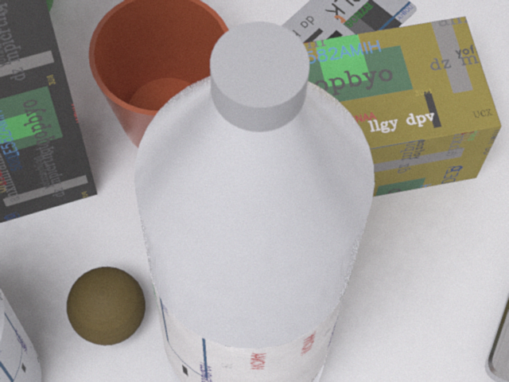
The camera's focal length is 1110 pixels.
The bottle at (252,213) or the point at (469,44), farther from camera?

The point at (469,44)

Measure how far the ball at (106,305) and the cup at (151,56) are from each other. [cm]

16.3 centimetres

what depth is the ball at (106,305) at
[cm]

58.5 centimetres

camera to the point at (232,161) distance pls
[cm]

35.8 centimetres

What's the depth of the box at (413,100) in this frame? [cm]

60.8 centimetres

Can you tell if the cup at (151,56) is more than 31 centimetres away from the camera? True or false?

True

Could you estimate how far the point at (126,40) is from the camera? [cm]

64.3 centimetres

